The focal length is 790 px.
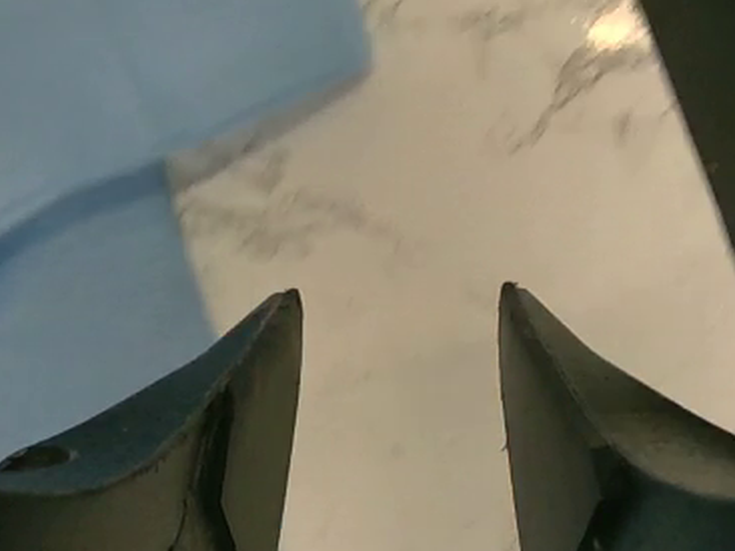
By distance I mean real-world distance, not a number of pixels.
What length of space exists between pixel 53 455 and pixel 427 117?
0.201 meters

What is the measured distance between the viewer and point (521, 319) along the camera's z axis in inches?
4.88

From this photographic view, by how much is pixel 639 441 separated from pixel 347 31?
0.705ft

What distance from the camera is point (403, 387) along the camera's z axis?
0.275m

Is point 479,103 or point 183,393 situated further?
point 479,103

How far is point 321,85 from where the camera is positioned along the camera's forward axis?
0.271 meters

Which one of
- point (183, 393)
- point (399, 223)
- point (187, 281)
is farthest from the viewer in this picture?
point (187, 281)

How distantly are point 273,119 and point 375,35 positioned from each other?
0.156 feet

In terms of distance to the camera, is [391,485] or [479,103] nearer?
[479,103]

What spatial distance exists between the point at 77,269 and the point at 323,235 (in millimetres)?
106

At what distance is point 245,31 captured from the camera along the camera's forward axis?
27.4 cm

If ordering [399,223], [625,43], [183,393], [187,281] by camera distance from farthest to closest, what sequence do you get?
1. [187,281]
2. [399,223]
3. [625,43]
4. [183,393]

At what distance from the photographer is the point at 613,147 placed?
0.240m

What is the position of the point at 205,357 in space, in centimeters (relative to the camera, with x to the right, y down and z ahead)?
(-2.2, 1.1, 10.8)

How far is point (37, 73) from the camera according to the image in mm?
289

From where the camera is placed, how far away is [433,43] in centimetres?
25.6

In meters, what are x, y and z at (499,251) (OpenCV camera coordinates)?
(0.044, -0.008, 0.257)

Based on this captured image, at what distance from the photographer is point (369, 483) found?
28.4cm

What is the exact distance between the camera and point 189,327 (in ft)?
0.987

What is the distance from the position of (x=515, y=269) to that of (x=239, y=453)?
17.5cm

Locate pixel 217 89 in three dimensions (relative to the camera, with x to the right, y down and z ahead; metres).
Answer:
(-0.053, -0.066, 0.275)

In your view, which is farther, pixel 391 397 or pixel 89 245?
pixel 89 245
